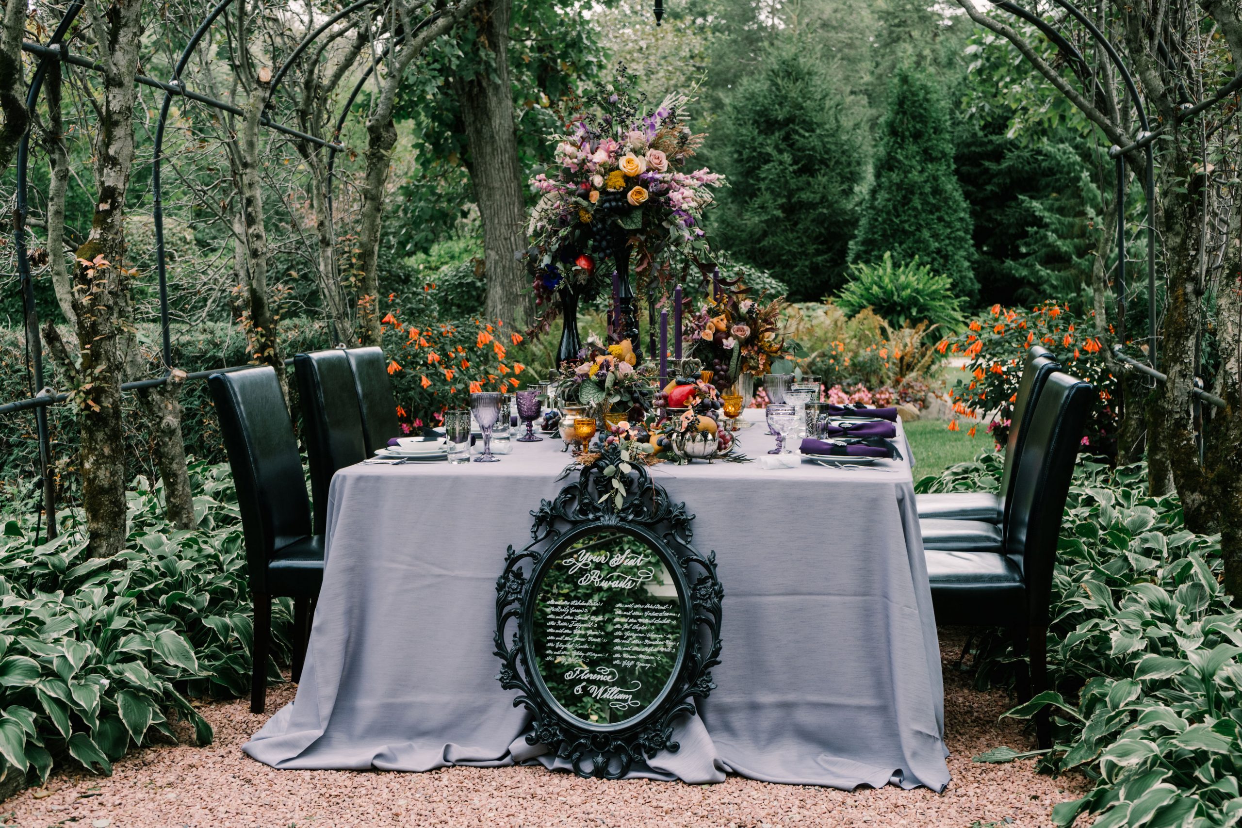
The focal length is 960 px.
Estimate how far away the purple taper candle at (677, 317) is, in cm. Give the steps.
Opposite edges: (677, 285), (678, 359)
Actual span ≈ 25.1 cm
Apparent span = √((678 - 677)² + (359 - 285)²) = 74 px
Distance = focal length · actual span / apparent span = 960 · 25.1 / 74 = 325.6 cm
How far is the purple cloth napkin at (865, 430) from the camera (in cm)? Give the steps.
Opposite edges: (827, 429), (895, 429)
Actual span ≈ 23.9 cm
Apparent span = 895 - 827 = 68 px
Distance = focal length · actual span / apparent span = 960 · 23.9 / 68 = 337.4 cm
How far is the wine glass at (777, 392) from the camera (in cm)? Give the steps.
Opposite edges: (778, 373), (778, 406)
Actual span ≈ 10.8 cm
Apparent span = 406 - 373 = 33 px
Distance = focal length · actual span / apparent span = 960 · 10.8 / 33 = 314.2 cm
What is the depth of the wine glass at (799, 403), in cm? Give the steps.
Opposite edges: (803, 381), (797, 438)
Actual span ≈ 18.7 cm
Apparent span = √((803 - 797)² + (438 - 381)²) = 57 px
Distance = focal length · actual span / apparent span = 960 · 18.7 / 57 = 314.9 cm
